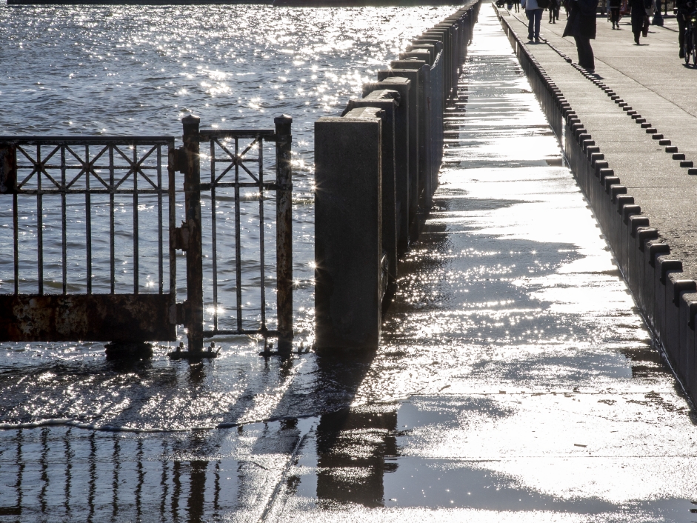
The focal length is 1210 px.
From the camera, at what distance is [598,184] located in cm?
952

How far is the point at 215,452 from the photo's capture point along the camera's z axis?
4.70 meters

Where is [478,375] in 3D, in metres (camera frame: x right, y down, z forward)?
(0.61, 0.53, 5.66)

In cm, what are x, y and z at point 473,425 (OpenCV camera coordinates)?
(51, 67, 493)

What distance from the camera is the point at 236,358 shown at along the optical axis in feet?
20.5

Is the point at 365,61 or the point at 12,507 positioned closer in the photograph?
the point at 12,507

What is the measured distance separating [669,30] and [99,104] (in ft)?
84.0

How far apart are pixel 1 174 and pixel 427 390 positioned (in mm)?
2434

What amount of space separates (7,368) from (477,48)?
38.0 meters

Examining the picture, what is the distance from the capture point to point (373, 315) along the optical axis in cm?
613

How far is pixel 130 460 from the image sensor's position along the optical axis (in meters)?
4.64

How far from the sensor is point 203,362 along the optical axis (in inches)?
241

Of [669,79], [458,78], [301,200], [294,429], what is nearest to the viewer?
[294,429]

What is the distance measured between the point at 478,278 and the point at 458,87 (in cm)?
1838

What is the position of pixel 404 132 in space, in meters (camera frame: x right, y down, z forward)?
(0.40, -0.92, 8.61)

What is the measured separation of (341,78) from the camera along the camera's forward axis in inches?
2093

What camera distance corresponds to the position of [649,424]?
4.94 meters

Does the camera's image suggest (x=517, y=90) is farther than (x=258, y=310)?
Yes

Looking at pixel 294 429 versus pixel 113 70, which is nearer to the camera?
pixel 294 429

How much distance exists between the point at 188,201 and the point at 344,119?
0.87 meters

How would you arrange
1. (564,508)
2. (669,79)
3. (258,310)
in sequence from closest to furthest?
(564,508) → (258,310) → (669,79)

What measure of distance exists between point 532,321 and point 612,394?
1346mm

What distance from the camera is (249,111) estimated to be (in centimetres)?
3838
